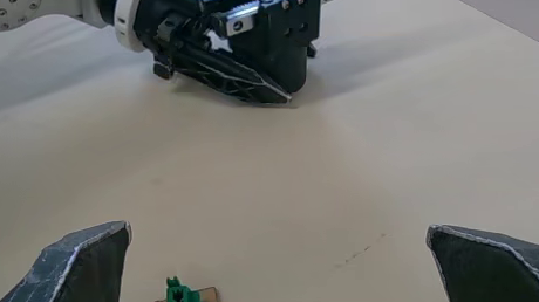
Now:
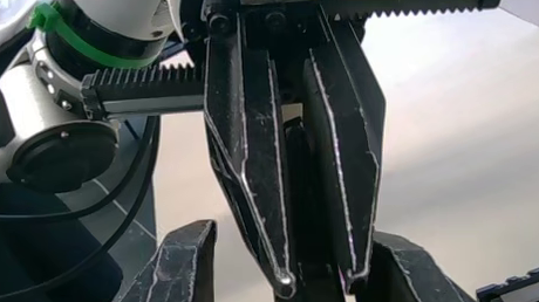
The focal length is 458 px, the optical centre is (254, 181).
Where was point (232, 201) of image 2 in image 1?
on the gripper
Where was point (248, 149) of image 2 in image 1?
moved
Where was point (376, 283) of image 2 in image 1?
on the gripper
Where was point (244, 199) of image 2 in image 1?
on the gripper
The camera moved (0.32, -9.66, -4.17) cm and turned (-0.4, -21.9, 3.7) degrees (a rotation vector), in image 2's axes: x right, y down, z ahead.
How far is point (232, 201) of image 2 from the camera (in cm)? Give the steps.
Match in image 1: it moves with the camera, so can't triangulate
Estimated depth ~ 8.8 cm
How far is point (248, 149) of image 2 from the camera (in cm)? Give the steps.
Match in image 1: it moved, so can't triangulate
Estimated depth ~ 8.4 cm
